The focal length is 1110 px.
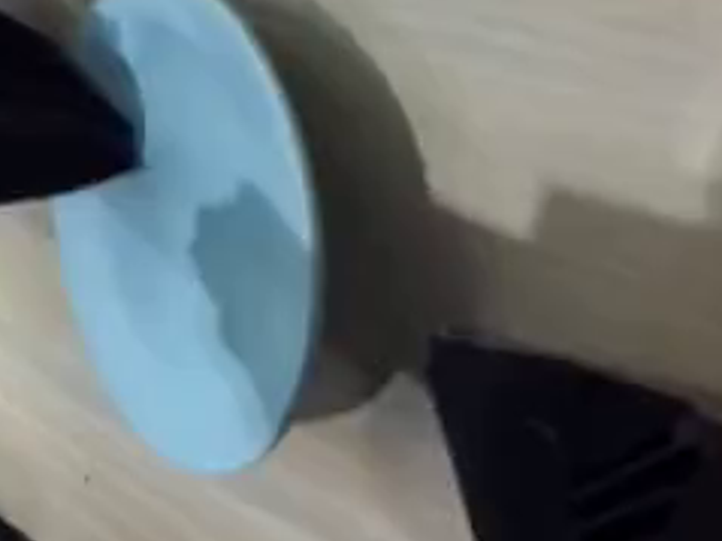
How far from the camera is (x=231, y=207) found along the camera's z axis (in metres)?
0.243

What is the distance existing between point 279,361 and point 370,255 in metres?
0.031

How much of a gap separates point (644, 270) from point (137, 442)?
169mm

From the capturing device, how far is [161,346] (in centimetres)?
27.4

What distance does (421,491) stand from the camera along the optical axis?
257mm

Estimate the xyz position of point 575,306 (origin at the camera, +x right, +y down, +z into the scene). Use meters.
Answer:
(0.039, 0.007, 0.217)

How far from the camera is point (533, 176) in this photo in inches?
8.40

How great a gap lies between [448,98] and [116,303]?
0.111 metres

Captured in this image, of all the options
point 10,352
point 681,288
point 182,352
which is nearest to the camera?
point 681,288

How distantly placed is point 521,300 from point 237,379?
67 millimetres

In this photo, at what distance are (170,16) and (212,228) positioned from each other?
0.048 meters

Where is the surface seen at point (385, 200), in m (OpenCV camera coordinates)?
(0.004, -0.015, 0.235)

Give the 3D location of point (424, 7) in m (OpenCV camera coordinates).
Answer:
(0.011, -0.050, 0.215)

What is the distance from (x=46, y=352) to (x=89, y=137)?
0.368 feet

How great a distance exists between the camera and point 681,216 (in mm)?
200

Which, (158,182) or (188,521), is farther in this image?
(188,521)

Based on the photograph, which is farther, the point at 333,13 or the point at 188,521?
the point at 188,521

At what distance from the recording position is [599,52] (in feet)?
0.650

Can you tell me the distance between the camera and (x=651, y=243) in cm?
20.4

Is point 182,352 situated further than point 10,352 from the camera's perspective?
No

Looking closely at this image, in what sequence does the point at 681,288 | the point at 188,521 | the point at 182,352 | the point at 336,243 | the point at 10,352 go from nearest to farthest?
the point at 681,288
the point at 336,243
the point at 182,352
the point at 188,521
the point at 10,352

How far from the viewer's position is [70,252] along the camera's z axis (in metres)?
0.289

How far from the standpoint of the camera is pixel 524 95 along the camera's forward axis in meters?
0.209
